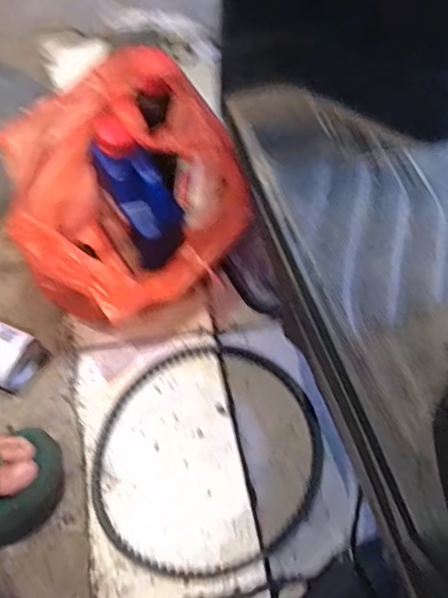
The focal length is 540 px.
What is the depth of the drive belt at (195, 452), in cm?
62.2
